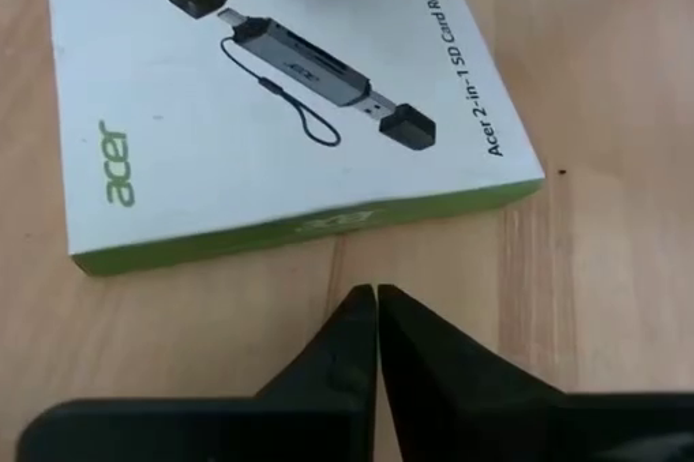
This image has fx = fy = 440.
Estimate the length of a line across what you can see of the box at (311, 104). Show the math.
Actual size: about 11.5 cm
Opposite edges: (60, 124), (505, 89)
Apparent size = sqrt((505 - 60)^2 + (124 - 89)^2) = 446 px
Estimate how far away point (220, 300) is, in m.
0.103
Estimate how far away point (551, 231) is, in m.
0.132
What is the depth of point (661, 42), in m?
0.182
